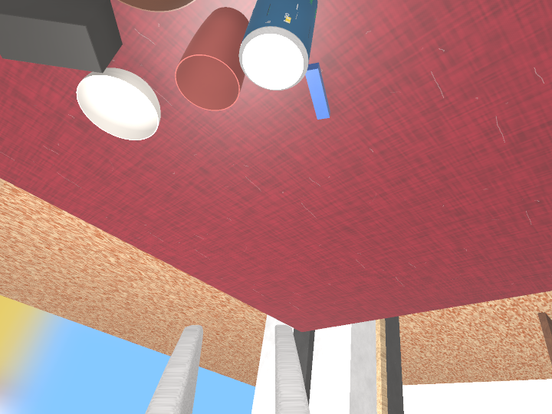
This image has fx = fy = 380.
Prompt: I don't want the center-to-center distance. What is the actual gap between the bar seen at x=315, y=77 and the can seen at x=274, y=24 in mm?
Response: 49 mm

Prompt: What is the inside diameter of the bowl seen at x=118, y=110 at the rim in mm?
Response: 110 mm

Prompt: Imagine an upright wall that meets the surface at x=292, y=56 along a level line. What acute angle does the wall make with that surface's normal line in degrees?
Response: 0 deg

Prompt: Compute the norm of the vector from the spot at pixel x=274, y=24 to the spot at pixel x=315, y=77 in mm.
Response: 161 mm

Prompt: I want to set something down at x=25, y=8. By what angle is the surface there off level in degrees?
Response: 90 deg

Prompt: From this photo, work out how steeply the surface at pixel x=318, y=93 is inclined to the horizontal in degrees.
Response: 1 deg

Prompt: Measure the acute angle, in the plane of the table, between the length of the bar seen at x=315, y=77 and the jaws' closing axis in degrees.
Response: 73 deg

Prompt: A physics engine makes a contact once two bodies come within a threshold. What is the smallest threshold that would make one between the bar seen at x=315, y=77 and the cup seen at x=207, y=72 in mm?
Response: 73 mm

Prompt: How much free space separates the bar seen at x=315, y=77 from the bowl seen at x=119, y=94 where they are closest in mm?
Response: 206 mm

